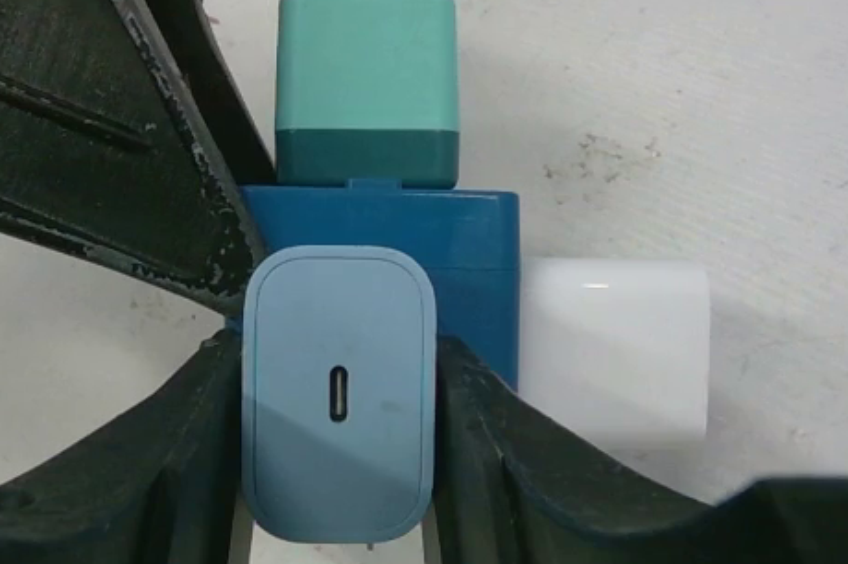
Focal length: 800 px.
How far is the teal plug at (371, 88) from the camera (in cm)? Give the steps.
True span: about 4.0 cm
Endpoints: (277, 88), (456, 88)
Span in pixels = 456 - 277 = 179 px
Depth = focal length * true span / span in pixels = 800 * 4.0 / 179 = 17.9 cm
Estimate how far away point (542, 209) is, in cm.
27.0
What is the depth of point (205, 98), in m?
0.213
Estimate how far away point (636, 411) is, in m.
0.174
